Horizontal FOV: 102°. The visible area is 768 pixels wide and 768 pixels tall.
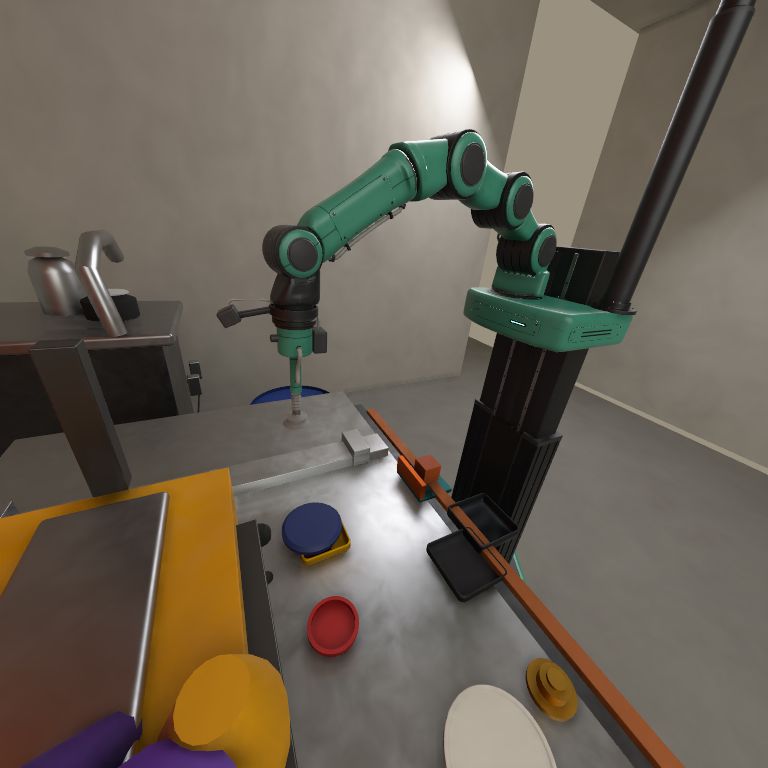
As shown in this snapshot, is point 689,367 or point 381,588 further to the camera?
point 689,367

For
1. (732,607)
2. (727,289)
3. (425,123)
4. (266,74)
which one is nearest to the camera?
(732,607)

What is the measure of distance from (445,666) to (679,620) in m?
1.607

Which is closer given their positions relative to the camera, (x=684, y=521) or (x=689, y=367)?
(x=684, y=521)

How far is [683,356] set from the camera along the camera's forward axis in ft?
9.274

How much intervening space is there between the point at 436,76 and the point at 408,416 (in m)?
2.501

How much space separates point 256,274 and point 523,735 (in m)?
2.438

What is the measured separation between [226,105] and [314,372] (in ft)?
5.896

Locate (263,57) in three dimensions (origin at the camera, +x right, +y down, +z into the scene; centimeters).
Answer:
(-68.0, -184.3, 175.2)

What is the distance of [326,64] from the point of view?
74.30 inches

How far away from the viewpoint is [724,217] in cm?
249.2

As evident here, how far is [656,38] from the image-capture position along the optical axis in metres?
2.711

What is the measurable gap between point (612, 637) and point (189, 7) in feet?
11.539

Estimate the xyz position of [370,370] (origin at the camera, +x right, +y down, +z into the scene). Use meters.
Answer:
(-0.131, -0.131, 3.002)

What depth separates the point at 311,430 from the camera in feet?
3.301

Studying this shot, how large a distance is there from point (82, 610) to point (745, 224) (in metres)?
4.011

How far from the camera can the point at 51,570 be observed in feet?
1.126

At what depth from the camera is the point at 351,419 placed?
1.084 metres

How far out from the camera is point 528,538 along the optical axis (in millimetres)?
1678

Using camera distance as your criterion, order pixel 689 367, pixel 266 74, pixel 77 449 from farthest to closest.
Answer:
pixel 689 367 > pixel 266 74 > pixel 77 449

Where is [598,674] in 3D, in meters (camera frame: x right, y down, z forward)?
(0.329, 0.446, 0.476)

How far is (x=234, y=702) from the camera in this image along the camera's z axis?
226 millimetres

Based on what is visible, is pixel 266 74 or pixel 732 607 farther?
pixel 266 74
